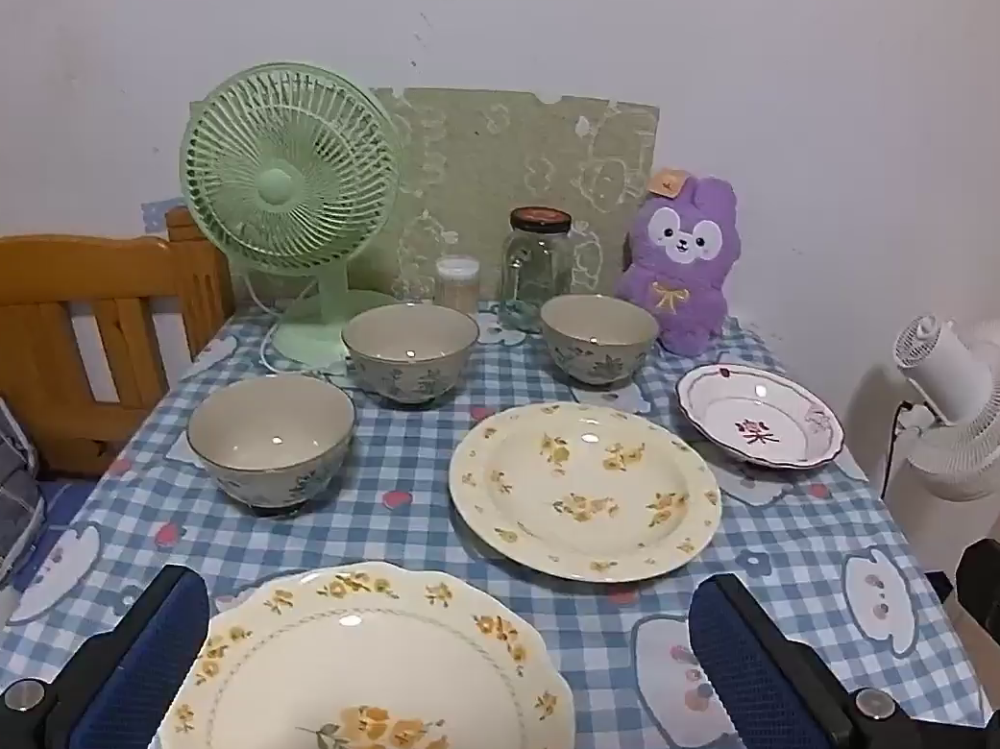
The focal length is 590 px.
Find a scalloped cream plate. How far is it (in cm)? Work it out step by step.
Position in the image: (585, 493)
Endpoints: (450, 462), (718, 522)
Apparent span = sqrt((718 - 450)**2 + (522 - 462)**2) = 275 px
Real span ~ 20.3 cm
Distance = focal length * real span / apparent span = 590 * 20.3 / 275 = 43.6 cm
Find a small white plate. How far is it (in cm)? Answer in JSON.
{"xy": [767, 419], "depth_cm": 54.0}
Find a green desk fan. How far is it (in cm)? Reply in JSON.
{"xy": [286, 150], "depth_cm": 46.8}
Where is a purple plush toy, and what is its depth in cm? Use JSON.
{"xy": [687, 236], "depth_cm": 62.9}
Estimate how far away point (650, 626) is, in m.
0.349
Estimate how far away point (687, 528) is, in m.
0.380
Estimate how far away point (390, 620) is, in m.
0.336
